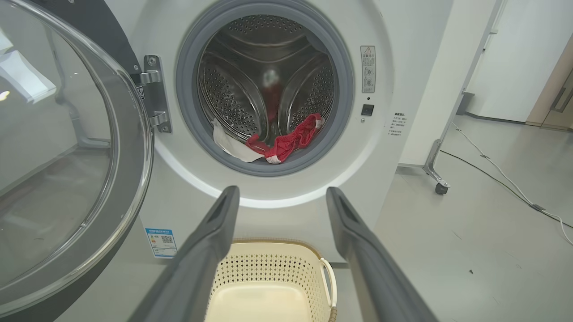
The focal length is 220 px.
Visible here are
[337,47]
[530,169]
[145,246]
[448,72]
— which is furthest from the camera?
[530,169]

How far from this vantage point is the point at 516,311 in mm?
530

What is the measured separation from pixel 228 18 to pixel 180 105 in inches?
6.47

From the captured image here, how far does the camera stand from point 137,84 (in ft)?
1.031

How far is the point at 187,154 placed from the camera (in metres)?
0.430

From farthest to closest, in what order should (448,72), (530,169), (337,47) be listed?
(530,169) → (448,72) → (337,47)

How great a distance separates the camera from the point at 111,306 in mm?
422

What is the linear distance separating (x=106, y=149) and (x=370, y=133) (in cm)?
42.1

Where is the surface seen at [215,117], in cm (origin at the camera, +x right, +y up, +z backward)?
(-14.6, 10.9, -43.7)

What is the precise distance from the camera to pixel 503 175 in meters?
1.252

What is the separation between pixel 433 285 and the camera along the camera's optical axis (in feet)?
1.940

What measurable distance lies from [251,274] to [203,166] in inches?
11.25

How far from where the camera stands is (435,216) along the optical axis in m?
0.864

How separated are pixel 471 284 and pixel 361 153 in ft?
1.810

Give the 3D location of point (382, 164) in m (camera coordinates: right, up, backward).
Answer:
(0.192, 0.013, -0.437)

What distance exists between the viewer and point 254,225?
503mm

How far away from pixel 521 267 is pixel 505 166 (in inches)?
40.97

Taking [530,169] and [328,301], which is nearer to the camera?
[328,301]

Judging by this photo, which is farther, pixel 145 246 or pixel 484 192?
pixel 484 192

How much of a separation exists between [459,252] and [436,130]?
1.876ft

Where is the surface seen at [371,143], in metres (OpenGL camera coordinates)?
(0.164, 0.055, -0.422)

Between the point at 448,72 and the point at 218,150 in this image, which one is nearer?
the point at 218,150

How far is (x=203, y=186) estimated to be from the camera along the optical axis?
1.500ft
